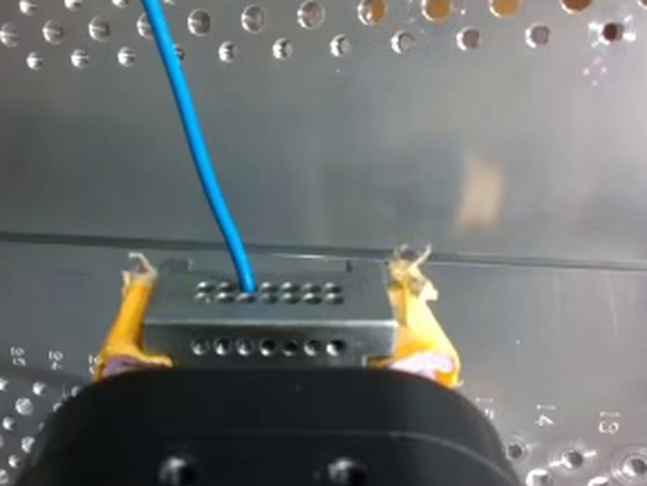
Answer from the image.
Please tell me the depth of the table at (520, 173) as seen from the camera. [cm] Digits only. 22.9
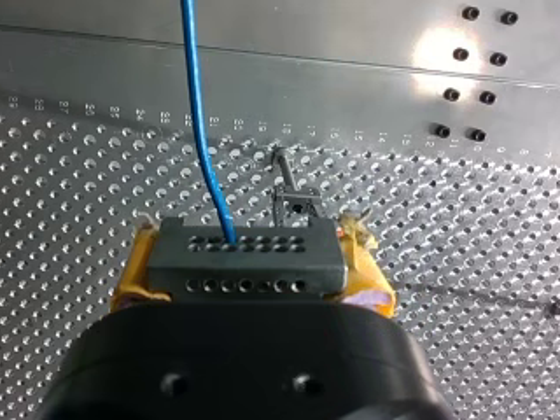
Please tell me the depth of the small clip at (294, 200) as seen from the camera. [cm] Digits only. 33.0
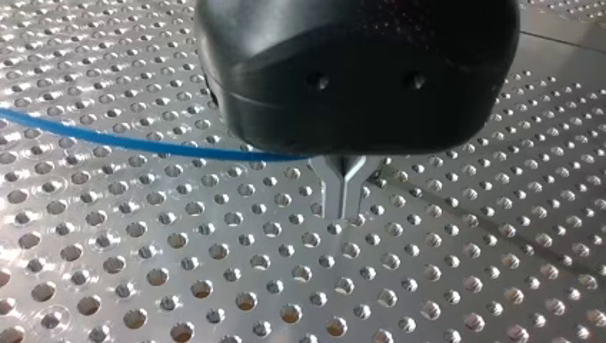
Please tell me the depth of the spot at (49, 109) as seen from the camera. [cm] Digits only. 25.0
